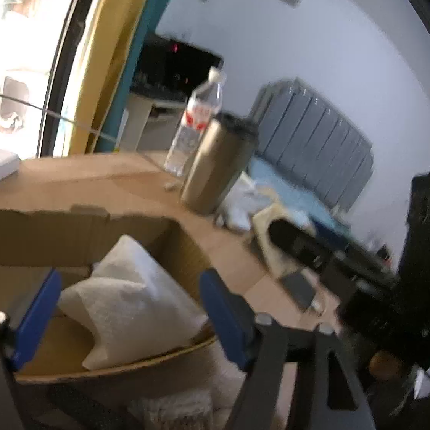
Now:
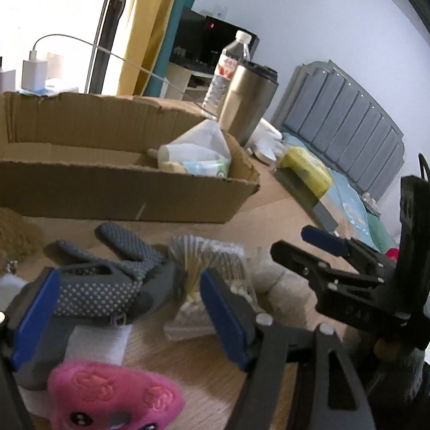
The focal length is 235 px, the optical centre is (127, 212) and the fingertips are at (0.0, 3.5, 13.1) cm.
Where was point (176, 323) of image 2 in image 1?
out of view
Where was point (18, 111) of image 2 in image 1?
out of view
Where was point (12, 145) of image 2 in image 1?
out of view
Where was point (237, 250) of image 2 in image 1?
[202, 404]
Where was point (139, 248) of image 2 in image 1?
[94, 414]
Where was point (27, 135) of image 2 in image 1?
out of view
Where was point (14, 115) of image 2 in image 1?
out of view
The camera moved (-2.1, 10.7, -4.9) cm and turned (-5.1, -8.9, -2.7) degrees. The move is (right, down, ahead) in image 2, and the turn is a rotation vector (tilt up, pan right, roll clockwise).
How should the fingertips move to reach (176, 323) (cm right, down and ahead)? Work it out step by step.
In image 1: out of view, so can't triangulate
Depth by eye: about 14.4 cm
Right of the camera: about 3.3 cm
Down from the camera: about 7.6 cm
From the fingertips = (right, down, depth) - fingertips = (3.3, 7.6, 14.4) - (0.0, 3.5, 13.1) = (3.3, 4.1, 1.3) cm
Between the fingers? no
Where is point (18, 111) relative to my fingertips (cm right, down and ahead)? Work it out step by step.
In image 1: out of view, so can't triangulate
Depth by eye: about 22.2 cm
Right of the camera: about -12.1 cm
Down from the camera: about -11.2 cm
From the fingertips = (right, down, depth) - fingertips = (-12.1, -11.2, 22.2) - (0.0, 3.5, 13.1) = (-12.1, -14.7, 9.1) cm
Between the fingers? no
